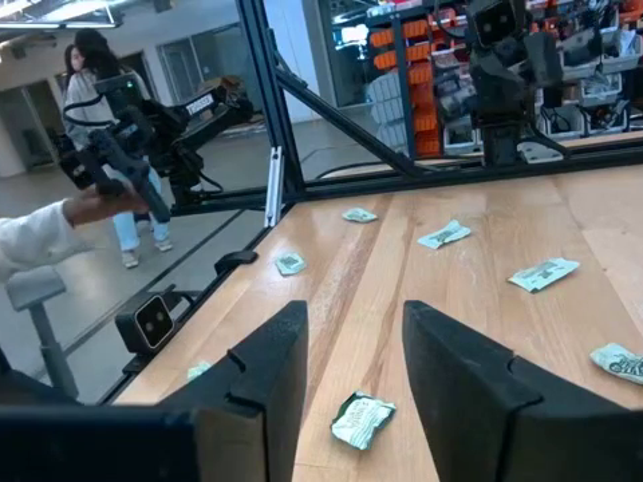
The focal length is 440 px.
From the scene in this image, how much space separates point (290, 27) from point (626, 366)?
15.953ft

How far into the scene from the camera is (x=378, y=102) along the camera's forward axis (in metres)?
2.56

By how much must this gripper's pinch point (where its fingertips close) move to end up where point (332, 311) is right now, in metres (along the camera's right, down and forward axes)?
(0.003, 0.052, 0.327)

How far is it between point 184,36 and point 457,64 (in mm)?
3361

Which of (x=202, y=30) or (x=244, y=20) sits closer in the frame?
(x=244, y=20)

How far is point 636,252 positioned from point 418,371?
433 millimetres

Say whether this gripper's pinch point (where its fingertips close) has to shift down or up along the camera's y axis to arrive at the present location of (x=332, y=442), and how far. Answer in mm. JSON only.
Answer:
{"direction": "down", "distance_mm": 116}

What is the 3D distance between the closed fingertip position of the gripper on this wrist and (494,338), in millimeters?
281

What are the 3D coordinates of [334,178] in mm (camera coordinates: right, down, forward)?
(23, -118, 820)

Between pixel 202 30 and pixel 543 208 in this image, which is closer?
pixel 543 208

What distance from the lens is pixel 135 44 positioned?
4.50 meters

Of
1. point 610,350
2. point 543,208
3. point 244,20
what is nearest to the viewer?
point 610,350

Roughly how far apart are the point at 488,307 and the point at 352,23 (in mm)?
4564

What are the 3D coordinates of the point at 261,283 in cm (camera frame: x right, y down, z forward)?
(-7.3, 5.1, 52.6)

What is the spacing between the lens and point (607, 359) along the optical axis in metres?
0.30

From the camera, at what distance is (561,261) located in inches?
16.87

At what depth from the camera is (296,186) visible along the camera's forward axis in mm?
783

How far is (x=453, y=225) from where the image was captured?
21.95 inches

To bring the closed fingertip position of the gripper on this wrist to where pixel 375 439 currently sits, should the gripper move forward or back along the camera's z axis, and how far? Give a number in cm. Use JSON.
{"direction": "forward", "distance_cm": 17.4}

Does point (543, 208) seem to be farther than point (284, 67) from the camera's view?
No

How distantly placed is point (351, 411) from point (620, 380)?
7.04 inches

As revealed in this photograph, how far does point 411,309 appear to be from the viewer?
0.10 metres

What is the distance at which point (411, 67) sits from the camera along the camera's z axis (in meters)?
2.38

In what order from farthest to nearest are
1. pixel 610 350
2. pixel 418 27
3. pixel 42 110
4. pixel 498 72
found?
1. pixel 42 110
2. pixel 418 27
3. pixel 498 72
4. pixel 610 350

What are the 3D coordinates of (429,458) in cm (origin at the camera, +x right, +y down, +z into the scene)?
(6.5, 13.2, 26.3)

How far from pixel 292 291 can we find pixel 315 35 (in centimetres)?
457.3

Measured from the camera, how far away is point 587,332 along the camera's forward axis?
1.094 ft
